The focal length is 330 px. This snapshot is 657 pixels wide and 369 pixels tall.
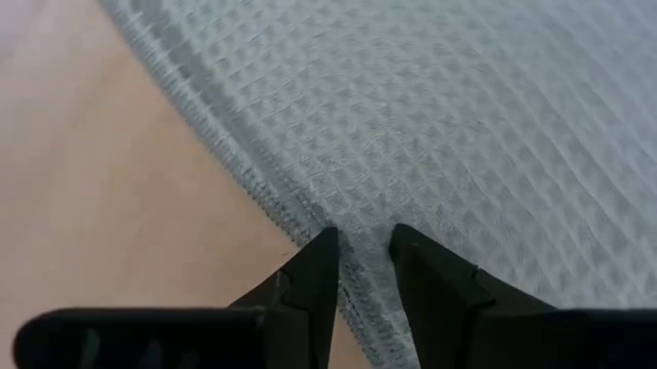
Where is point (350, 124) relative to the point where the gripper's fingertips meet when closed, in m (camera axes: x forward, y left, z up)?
(0.002, 0.004, 0.040)

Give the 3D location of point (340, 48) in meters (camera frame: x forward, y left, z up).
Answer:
(0.114, -0.003, 0.048)

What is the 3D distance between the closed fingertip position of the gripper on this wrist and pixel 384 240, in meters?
0.008

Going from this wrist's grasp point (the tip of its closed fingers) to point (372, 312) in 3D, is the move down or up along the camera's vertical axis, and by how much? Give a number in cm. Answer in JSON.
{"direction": "down", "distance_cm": 2.1}

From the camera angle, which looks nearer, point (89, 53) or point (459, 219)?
point (459, 219)

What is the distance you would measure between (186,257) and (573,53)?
0.14 meters

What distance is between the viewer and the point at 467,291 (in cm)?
6.5

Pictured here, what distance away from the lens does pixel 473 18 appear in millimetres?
110

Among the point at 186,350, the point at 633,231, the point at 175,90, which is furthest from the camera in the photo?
the point at 175,90

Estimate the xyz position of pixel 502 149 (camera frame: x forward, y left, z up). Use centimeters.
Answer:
(10.5, -5.4, 1.2)

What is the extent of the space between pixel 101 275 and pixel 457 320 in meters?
0.12

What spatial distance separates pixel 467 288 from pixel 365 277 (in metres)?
0.04

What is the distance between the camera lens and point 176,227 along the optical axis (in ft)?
0.38

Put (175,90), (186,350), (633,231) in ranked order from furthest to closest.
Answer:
(175,90) → (633,231) → (186,350)

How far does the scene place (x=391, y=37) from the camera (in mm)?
112

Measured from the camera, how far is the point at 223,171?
0.12 meters

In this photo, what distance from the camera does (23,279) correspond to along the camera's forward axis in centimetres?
12.0

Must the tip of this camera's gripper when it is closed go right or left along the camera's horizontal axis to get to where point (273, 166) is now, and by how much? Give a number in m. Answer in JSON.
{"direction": "left", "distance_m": 0.030}

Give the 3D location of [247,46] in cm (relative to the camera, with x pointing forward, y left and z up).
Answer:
(11.8, 3.0, 5.0)

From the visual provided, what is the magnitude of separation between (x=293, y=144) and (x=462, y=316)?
7.5 centimetres

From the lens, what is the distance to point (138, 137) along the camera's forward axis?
0.393 feet

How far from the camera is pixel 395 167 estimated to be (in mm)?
108

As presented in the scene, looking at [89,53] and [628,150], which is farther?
[89,53]

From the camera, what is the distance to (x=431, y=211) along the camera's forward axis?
0.347 ft

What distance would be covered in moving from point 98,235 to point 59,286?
23mm

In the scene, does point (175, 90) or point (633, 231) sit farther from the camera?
point (175, 90)

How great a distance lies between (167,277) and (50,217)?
0.05 meters
